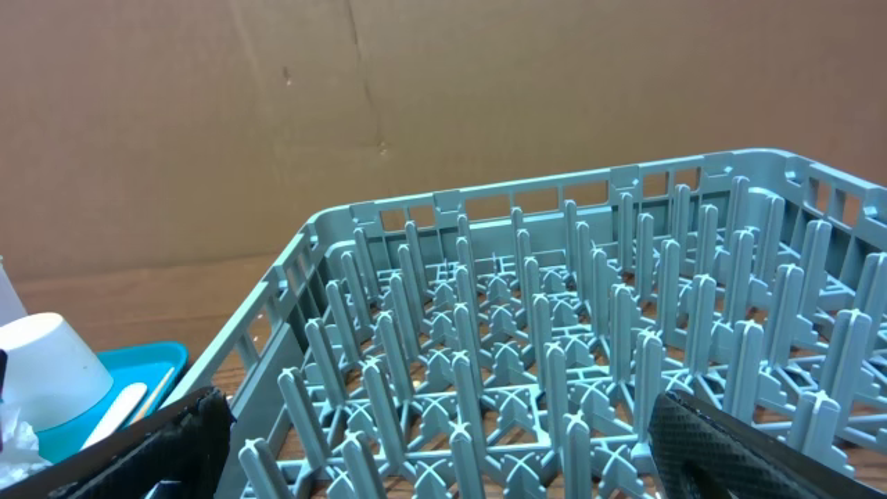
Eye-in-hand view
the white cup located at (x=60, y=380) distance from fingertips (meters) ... 0.45
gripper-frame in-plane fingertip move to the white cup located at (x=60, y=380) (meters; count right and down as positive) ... [-0.33, 0.20]
